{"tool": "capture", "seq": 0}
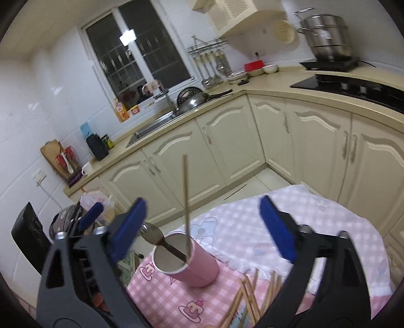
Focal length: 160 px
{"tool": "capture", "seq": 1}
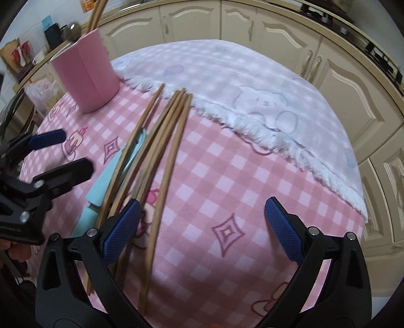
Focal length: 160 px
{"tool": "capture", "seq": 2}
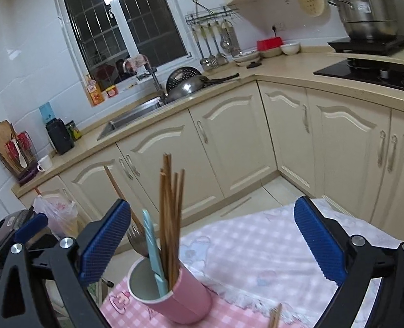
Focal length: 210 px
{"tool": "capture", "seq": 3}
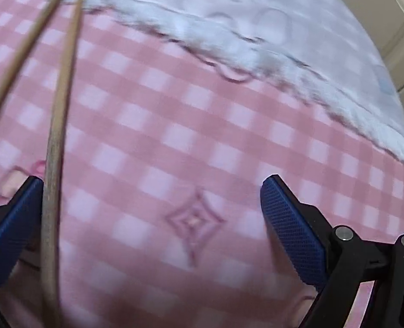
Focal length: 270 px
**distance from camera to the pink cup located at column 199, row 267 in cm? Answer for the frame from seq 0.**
I'd say 19.7 cm.

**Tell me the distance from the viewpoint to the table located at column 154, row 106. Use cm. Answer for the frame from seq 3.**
Somewhere near 12.7 cm.

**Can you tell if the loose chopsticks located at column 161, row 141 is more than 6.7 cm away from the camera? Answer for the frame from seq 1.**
yes

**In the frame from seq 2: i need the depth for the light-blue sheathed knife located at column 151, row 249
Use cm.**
It's roughly 23.5 cm from the lens.

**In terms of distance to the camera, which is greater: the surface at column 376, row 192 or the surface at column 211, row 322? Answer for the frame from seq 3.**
The surface at column 376, row 192, it's more distant.

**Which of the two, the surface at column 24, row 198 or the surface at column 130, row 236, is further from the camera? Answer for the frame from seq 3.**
The surface at column 130, row 236, I'd say.

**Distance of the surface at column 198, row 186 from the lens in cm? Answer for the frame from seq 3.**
It's roughly 12.1 cm from the lens.

